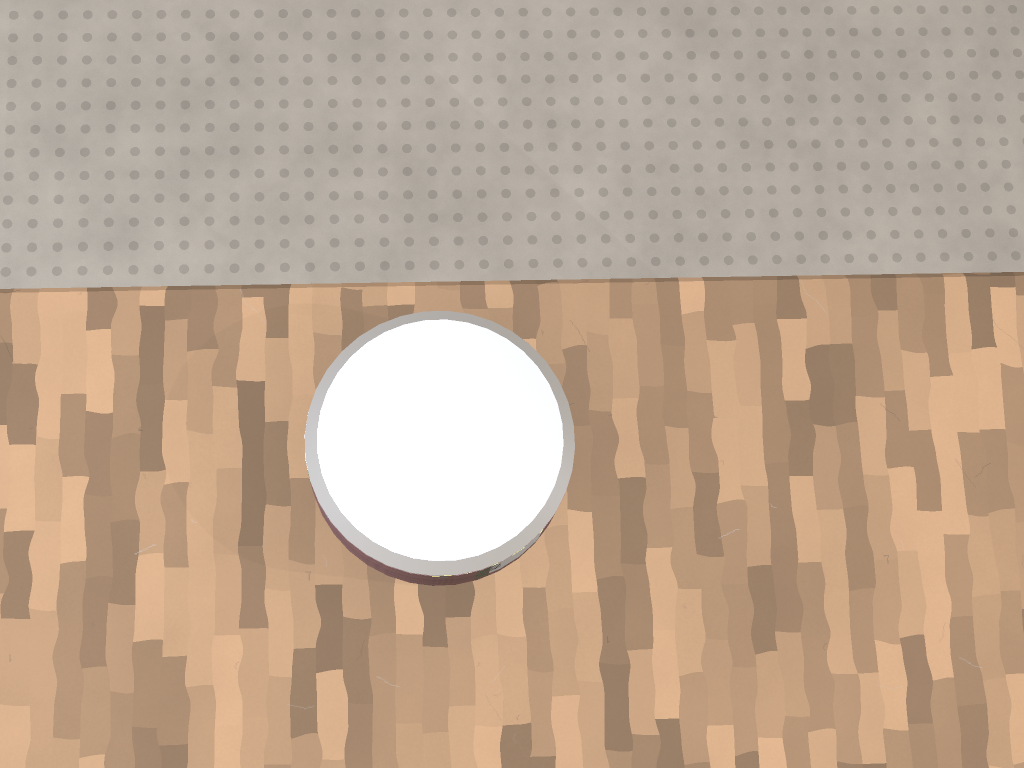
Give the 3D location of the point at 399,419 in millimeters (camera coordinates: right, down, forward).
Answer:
(-35, 11, 543)

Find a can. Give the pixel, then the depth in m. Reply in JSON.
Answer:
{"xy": [439, 447], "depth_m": 0.542}

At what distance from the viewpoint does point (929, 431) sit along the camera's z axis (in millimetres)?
589

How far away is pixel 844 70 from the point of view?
1.514 meters

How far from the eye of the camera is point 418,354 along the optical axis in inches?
21.59

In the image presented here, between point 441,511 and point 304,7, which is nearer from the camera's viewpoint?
point 441,511

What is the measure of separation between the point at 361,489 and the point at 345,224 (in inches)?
36.82

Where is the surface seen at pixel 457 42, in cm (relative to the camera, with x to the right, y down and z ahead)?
(-4.7, -29.4, 149.7)

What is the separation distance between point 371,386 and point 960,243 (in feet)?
3.407

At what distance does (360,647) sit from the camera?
561mm

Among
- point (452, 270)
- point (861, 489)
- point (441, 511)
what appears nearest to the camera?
point (441, 511)

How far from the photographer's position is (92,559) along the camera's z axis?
0.562m

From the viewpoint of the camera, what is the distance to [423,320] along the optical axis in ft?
1.808

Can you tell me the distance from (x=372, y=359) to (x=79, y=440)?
0.104 m

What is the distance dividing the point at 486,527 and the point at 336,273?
3.039 feet

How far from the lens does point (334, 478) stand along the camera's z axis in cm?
53.8

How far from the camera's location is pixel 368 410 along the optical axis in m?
0.543

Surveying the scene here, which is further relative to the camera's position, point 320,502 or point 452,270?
point 452,270
